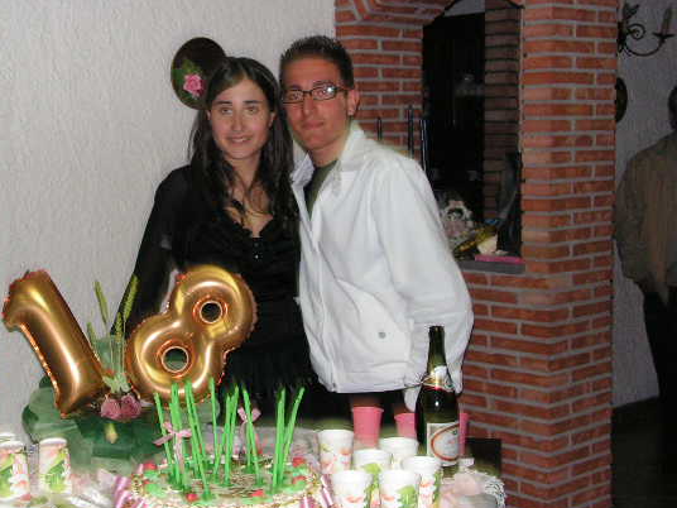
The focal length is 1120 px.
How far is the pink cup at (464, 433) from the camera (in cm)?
240.8
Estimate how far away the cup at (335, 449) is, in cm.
223.3
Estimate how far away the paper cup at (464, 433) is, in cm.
240.8
